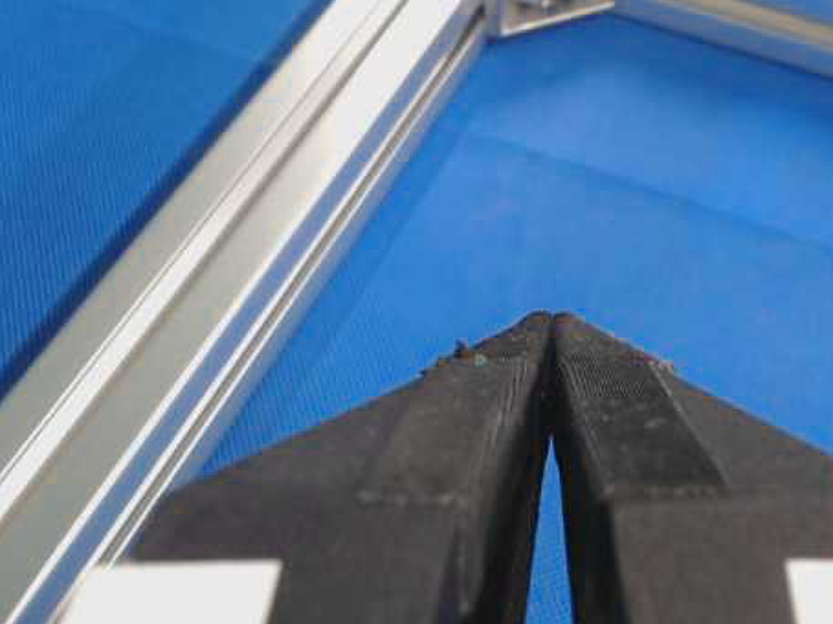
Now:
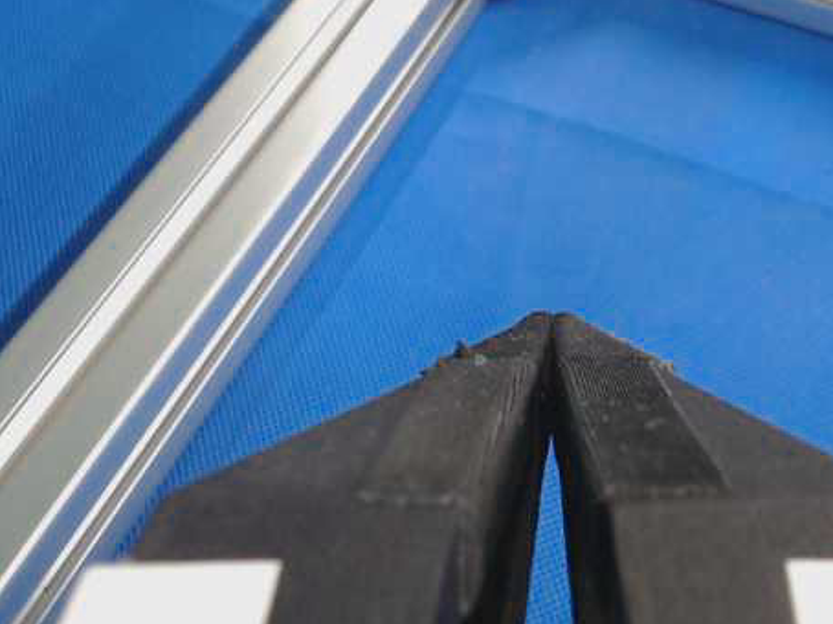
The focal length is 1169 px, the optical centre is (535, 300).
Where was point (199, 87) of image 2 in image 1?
[203, 131]
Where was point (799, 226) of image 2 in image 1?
[798, 265]
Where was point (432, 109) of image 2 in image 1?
[433, 151]
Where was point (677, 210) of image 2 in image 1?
[677, 249]
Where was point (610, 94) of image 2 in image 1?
[609, 135]
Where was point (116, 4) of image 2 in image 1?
[122, 50]
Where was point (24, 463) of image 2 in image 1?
[25, 504]
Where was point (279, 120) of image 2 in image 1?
[282, 163]
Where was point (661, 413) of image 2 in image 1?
on the gripper
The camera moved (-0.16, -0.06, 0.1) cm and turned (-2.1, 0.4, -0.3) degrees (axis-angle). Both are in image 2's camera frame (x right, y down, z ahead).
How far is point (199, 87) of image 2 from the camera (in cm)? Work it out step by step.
Same point in image 1: (203, 131)
Lens distortion: small
With the camera's turn undone = (203, 131) rotated by (2.1, -0.4, 0.3) degrees = (193, 85)
Shift in x = 193 − 199 = -6 px, too small to triangulate
Estimated depth ≈ 28.3 cm
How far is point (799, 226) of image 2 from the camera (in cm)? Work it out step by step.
Same point in image 1: (798, 265)
Lens distortion: small
With the camera's turn undone = (798, 265) rotated by (2.1, -0.4, 0.3) degrees = (790, 223)
Shift in x = 790 − 799 = -9 px, too small to triangulate
Estimated depth ≈ 25.9 cm
